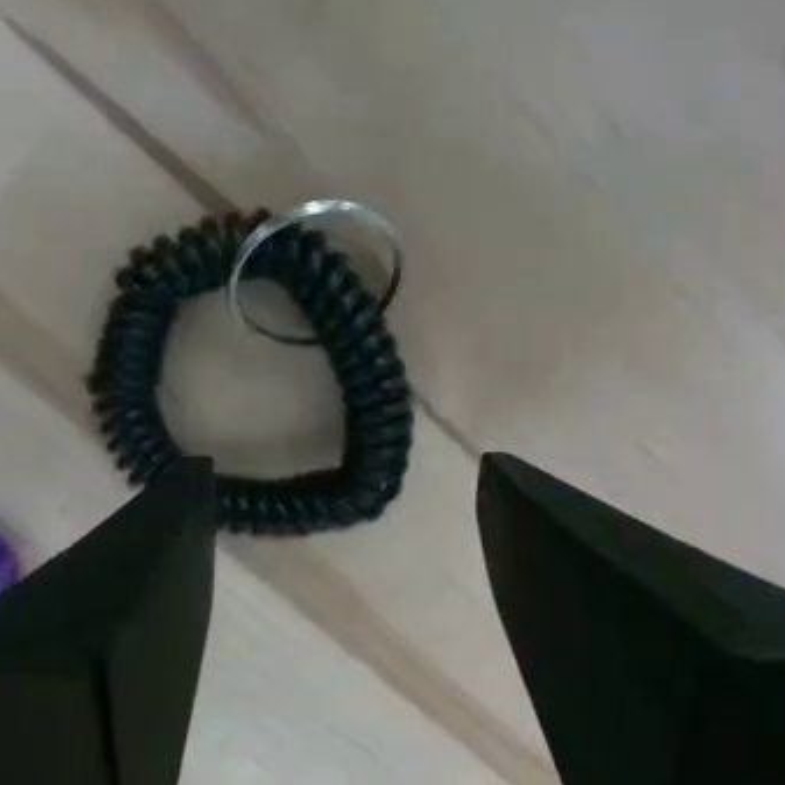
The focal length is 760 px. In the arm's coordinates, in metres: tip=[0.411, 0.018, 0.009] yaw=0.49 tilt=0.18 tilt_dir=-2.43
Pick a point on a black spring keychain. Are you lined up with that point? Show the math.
Black spring keychain: pixel (255, 401)
Spot straight below the gripper: (366, 478)
Error right in the image: about -0.019 m
Error up in the image: about 0.007 m
Image right, in the arm's axes = (cos(yaw), sin(yaw)) = (cos(0.49), sin(0.49)) = (0.882, 0.471)
Image up, in the arm's axes = (-sin(yaw), cos(yaw)) = (-0.471, 0.882)
Move = error right * image right + error up * image up = -0.019 * (0.882, 0.471) + 0.007 * (-0.471, 0.882) = (-0.020, -0.003) m
New position = tip + move = (0.411, 0.018) + (-0.020, -0.003) = (0.391, 0.015) m
Length of the move = sqrt((-0.020)^2 + (-0.003)^2) = 0.02022 m
Lined up (within 0.02 m)? 0.02022 >= 0.02, so no
